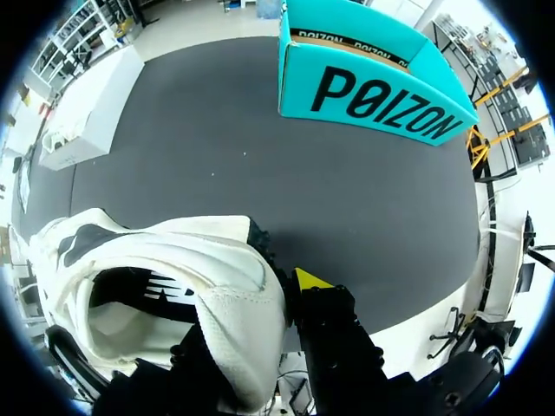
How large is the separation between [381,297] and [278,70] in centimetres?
49.3

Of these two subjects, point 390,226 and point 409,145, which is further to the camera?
point 409,145

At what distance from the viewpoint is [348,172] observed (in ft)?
0.959

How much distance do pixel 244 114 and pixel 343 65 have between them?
19.0cm

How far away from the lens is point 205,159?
0.280 meters

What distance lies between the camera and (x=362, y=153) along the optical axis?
0.979ft

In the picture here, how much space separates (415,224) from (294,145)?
0.284 meters

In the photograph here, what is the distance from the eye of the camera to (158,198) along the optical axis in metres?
0.268

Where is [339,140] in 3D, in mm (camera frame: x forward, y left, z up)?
(298, -106, 112)

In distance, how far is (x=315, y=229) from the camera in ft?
0.913

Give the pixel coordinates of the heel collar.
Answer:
(235, 321)

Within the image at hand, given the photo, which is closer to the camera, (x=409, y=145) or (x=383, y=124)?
(x=383, y=124)

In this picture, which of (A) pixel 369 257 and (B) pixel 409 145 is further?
(B) pixel 409 145

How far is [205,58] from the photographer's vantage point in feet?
1.012

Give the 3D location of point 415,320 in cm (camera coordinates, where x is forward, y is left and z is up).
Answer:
(27.7, -32.4, -27.5)

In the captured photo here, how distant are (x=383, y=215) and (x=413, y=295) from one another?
20.1cm

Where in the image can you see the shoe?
(156, 260)

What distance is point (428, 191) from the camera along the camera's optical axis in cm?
30.3

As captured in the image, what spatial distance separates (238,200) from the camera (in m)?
0.276
